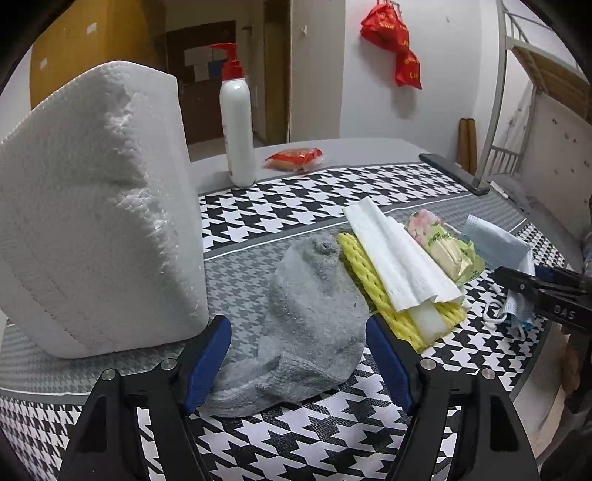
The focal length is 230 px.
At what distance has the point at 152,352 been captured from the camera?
0.427 feet

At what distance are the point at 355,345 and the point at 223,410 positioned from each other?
88 millimetres

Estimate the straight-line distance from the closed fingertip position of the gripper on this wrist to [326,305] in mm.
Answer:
23

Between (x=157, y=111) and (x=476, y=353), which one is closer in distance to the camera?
(x=157, y=111)

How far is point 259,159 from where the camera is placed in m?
0.370

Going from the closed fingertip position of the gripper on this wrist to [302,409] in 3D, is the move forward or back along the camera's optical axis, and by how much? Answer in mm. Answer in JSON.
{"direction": "back", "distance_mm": 20}

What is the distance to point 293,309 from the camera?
137 millimetres

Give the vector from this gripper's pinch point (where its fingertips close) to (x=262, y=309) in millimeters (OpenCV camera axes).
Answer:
(-26, 3, 30)

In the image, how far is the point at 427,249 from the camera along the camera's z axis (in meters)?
0.170

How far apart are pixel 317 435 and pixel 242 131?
30.0 centimetres

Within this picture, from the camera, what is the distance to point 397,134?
1.344 meters

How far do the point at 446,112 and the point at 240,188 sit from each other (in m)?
2.018

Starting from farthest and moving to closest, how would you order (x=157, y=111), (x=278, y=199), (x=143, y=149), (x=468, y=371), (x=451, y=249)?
1. (x=278, y=199)
2. (x=451, y=249)
3. (x=468, y=371)
4. (x=157, y=111)
5. (x=143, y=149)

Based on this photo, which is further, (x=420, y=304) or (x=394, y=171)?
(x=394, y=171)

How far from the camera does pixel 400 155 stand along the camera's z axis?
424mm

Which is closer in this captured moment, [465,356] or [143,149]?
[143,149]

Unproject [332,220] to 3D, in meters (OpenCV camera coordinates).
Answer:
(0.037, -0.040, 0.239)

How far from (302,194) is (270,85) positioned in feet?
8.616

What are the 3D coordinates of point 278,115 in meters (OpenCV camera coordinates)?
(-0.231, -1.698, 2.343)

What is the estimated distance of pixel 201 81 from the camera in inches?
95.81

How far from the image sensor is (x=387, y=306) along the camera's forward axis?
0.468 ft

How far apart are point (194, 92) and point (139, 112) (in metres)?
3.767

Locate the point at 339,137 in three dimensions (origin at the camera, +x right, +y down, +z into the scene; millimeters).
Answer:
(255, -737, 1250)

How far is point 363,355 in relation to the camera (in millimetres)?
135

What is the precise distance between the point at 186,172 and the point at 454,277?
0.241 m

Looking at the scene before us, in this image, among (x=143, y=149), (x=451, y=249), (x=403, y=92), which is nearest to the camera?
(x=143, y=149)

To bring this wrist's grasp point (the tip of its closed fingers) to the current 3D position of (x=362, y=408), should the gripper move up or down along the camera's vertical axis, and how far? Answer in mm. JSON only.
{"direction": "down", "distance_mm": 55}
